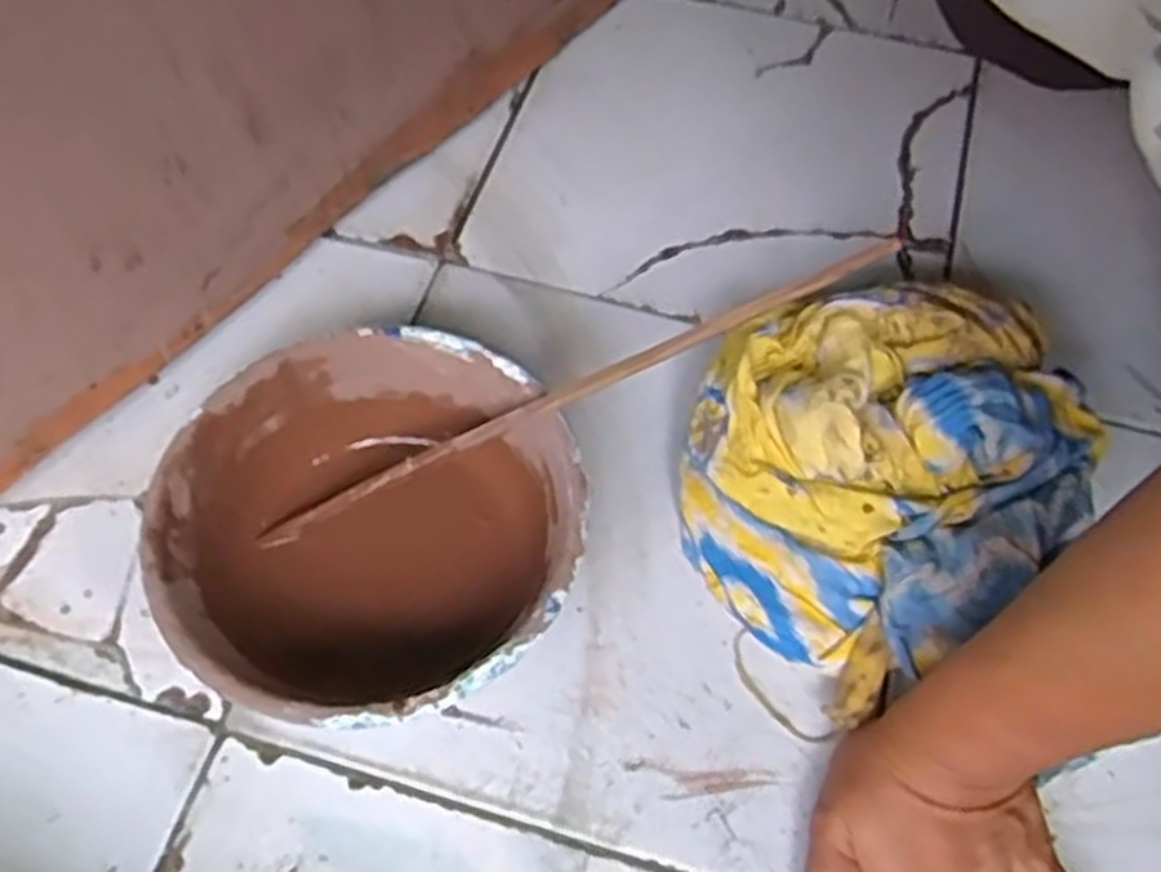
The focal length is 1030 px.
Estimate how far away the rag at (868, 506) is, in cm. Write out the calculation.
Edge pixels: (707, 586), (1038, 324)
Physical span ≈ 21.3 cm
Apparent span = sqrt((1038 - 707)^2 + (586 - 324)^2) = 422 px
Depth = focal length * physical span / apparent span = 1030 * 21.3 / 422 = 52.0 cm
